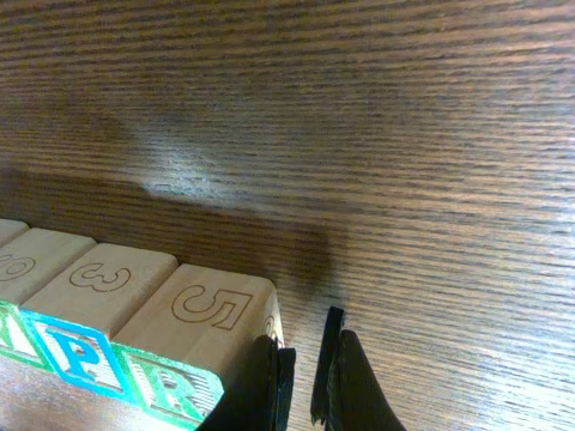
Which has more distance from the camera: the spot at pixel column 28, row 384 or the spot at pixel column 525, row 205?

The spot at pixel column 28, row 384

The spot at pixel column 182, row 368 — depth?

Roughly 3.3 in

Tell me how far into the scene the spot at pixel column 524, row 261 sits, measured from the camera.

Roughly 3.0 in

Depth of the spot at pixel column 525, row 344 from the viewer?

Roughly 3.4 in

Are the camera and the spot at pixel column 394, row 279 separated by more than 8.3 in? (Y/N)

N

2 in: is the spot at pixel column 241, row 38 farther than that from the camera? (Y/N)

Y

